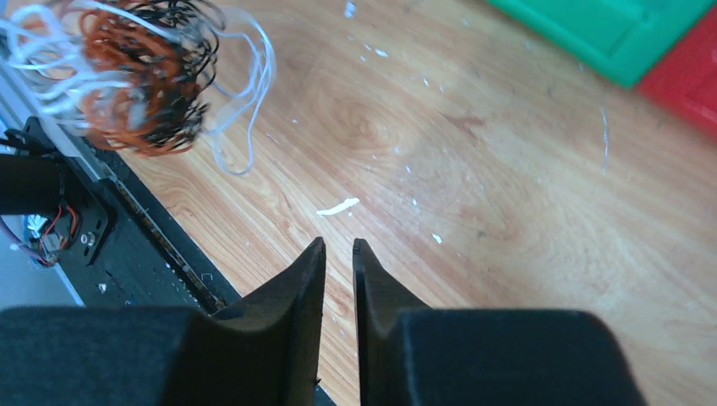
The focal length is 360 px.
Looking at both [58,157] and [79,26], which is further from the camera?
[58,157]

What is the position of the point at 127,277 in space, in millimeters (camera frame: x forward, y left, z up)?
(355, 224, -75)

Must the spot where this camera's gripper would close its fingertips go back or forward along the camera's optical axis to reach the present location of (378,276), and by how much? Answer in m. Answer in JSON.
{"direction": "back", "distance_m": 0.047}

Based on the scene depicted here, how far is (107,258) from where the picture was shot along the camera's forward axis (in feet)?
1.20

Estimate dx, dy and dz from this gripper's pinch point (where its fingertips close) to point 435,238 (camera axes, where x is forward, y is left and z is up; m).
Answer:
(0.073, -0.055, -0.004)

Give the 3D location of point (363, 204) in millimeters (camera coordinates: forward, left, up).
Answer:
(243, -5, -2)

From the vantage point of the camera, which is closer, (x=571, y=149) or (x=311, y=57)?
(x=571, y=149)

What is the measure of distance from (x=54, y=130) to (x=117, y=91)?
352 millimetres

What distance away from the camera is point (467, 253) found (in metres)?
0.21

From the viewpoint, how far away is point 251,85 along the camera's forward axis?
0.944 feet

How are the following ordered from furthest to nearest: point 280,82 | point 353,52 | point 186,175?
point 186,175 → point 280,82 → point 353,52

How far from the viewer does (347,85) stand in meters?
0.25

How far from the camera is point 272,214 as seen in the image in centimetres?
27.7

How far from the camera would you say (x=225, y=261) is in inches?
11.75

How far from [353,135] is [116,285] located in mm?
290

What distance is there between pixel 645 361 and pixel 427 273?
0.372 ft

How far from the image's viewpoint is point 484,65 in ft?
0.69

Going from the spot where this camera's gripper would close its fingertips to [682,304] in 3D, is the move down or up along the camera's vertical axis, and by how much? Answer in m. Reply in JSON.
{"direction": "down", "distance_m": 0.029}

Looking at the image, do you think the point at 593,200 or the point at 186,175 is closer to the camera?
the point at 593,200

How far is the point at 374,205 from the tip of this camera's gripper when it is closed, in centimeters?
9.4

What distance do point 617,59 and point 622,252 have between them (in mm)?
93

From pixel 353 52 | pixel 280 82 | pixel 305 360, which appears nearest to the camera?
pixel 305 360

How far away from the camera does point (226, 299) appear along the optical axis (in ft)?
1.01

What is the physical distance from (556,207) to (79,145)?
475 millimetres

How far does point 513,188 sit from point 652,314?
88 mm

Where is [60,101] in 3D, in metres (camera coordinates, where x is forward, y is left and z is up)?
(0.160, 0.131, 0.044)

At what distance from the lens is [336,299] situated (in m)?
0.25
